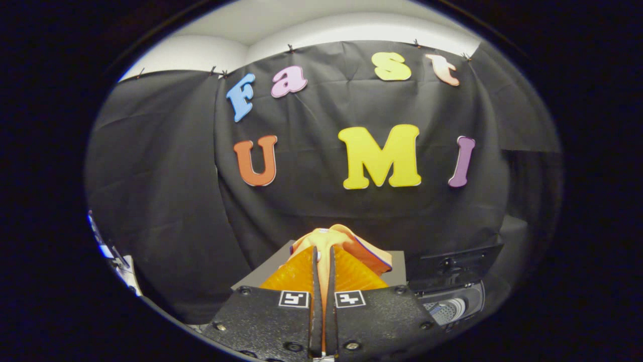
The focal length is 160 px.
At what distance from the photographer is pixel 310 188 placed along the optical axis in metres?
0.81

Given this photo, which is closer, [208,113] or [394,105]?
[394,105]

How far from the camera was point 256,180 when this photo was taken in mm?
880

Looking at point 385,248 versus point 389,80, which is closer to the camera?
point 389,80

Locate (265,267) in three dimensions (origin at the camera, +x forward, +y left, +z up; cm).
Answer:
(35.7, 16.3, -25.9)

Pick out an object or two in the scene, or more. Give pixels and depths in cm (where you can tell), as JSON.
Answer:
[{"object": "washing machine", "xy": [454, 296]}, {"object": "flat grey platform", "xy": [399, 266], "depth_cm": 34.6}, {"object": "booth wall", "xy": [166, 191]}, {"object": "orange garment", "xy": [346, 241]}]

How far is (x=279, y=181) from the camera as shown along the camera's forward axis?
85.0 centimetres

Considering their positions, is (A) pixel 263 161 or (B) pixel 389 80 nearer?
(B) pixel 389 80

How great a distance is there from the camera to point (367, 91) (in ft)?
2.08

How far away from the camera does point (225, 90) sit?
82.6cm

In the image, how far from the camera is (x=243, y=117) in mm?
838

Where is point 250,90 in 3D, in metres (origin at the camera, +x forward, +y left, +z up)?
(0.782, 0.484, 0.679)

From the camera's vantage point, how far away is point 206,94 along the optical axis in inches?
28.04

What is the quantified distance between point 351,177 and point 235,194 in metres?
0.71

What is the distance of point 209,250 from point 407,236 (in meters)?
1.16

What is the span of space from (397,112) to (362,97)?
18.3 cm

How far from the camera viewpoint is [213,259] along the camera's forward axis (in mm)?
701

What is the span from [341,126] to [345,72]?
1.190 feet
